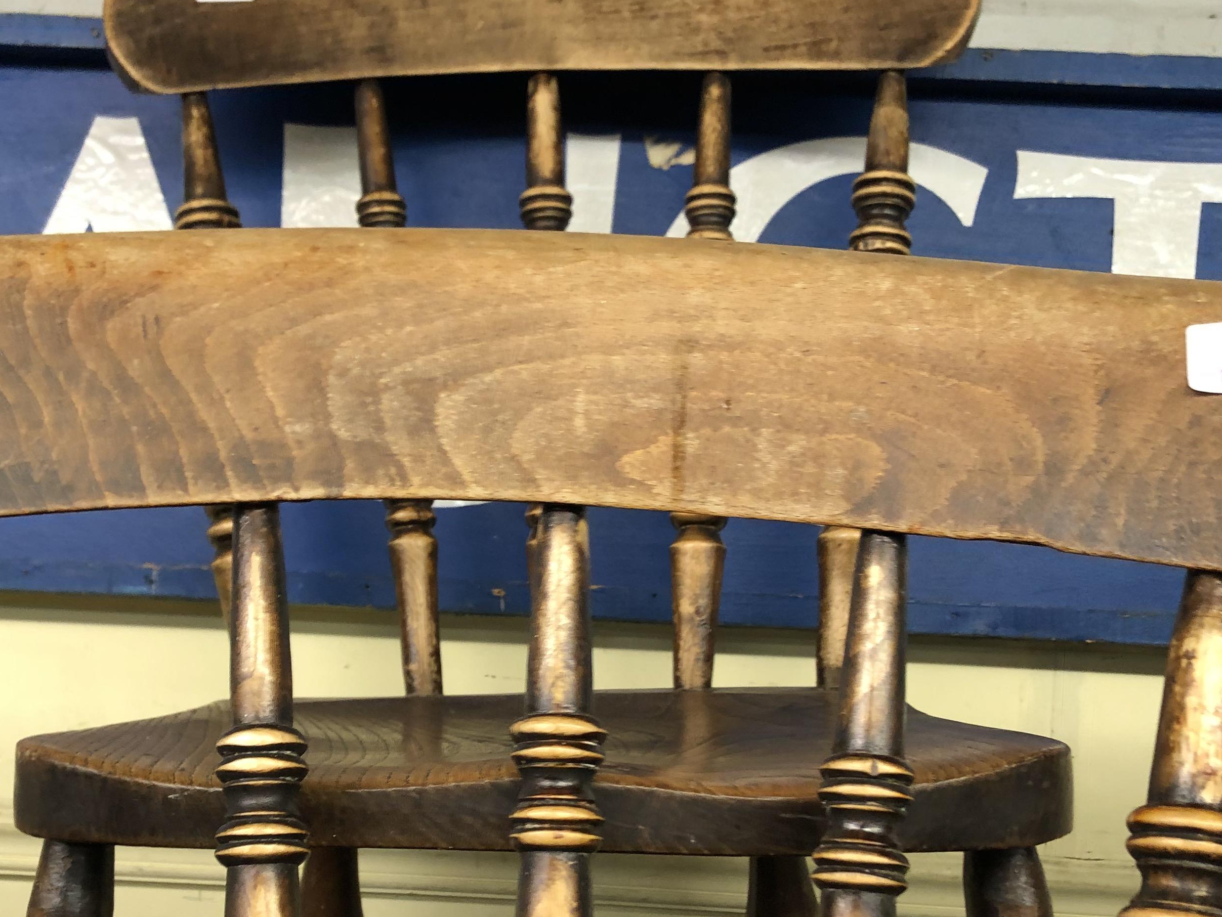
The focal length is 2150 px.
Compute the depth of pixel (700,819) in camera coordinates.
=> 28.3 inches.
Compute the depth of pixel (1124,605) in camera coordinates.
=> 44.9 inches.
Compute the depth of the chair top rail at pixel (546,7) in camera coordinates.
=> 41.4 inches.
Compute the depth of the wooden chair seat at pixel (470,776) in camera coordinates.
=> 28.7 inches.
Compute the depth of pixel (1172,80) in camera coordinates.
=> 44.9 inches.
